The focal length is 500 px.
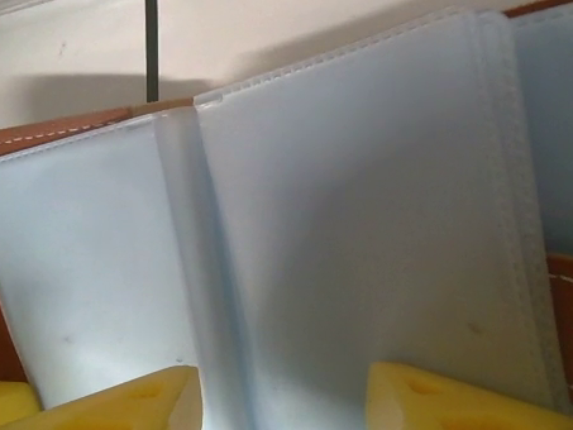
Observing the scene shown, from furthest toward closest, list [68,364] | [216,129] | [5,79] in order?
1. [5,79]
2. [68,364]
3. [216,129]

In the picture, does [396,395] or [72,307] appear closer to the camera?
[396,395]

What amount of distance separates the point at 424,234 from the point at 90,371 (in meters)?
0.086

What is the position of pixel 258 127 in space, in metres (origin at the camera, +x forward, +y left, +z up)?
(0.094, 0.005, 0.017)

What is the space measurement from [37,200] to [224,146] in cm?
4.9

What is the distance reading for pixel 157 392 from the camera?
7.9 cm

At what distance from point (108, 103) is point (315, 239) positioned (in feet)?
0.235

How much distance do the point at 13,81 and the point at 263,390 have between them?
0.384ft

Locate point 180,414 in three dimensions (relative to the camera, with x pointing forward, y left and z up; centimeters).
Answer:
(7.7, 1.6, -3.1)

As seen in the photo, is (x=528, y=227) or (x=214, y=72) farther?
(x=214, y=72)

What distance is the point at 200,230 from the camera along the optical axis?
0.334 ft

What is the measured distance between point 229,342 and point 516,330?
0.055 meters

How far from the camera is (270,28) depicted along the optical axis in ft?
0.333

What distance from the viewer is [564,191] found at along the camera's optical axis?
2.95 inches

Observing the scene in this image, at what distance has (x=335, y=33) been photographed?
3.73 inches

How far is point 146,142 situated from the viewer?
10.1 centimetres

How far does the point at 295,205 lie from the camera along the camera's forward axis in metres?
0.092

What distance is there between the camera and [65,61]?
134 mm

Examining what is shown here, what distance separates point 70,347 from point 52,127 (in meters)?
0.052

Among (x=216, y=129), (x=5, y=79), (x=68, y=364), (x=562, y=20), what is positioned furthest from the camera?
(x=5, y=79)

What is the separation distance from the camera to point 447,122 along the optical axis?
75 mm

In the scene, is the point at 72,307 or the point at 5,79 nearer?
the point at 72,307

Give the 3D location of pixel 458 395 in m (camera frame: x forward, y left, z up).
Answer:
(0.076, -0.026, -0.027)
